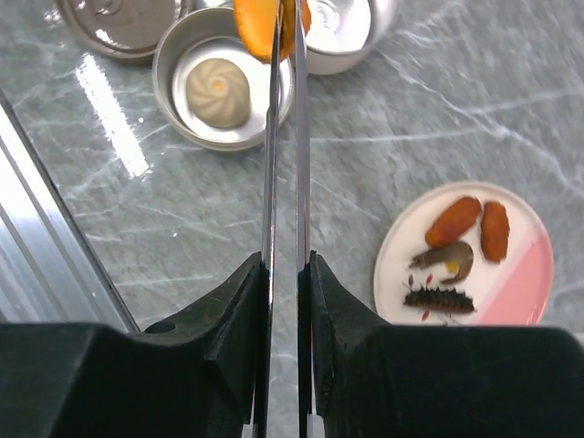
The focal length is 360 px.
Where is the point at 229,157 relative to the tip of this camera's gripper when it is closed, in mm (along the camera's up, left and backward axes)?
(76, 62, -200)

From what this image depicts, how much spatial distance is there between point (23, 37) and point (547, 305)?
0.60 meters

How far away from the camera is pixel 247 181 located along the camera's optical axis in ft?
1.16

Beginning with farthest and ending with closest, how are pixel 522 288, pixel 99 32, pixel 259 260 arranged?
pixel 522 288, pixel 99 32, pixel 259 260

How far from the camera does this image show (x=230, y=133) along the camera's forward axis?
1.121ft

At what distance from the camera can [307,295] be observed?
0.408 feet

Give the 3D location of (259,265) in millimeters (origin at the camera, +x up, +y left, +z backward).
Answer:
(-17, 14, -128)

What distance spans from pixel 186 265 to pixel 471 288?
302mm

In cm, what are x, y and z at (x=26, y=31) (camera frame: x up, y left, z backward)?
(16.4, 24.1, -31.5)

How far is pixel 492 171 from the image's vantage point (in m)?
0.39

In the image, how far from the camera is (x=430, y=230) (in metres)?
0.37

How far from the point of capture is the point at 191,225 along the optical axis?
13.73 inches

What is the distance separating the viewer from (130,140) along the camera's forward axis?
0.33m

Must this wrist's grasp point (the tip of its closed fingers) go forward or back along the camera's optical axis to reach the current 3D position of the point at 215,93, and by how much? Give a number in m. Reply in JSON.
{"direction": "forward", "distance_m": 0.153}

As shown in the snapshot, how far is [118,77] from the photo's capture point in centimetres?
32.8

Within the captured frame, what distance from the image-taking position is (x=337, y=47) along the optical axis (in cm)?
34.4

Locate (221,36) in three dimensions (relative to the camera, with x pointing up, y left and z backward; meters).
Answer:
(0.168, 0.072, -0.333)

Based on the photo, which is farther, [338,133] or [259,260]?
[338,133]

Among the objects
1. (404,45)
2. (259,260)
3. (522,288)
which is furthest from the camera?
(522,288)

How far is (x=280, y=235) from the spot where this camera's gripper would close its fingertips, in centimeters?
21.3

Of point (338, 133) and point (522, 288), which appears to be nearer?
point (338, 133)

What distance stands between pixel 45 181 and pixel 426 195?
0.37m

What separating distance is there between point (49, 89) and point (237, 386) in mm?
352

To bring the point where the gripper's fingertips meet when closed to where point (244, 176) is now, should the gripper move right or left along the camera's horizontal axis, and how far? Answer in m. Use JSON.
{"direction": "left", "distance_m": 0.048}

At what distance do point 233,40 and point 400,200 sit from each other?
0.23m

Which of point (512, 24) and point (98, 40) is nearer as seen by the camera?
point (98, 40)

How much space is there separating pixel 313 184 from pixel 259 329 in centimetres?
25.1
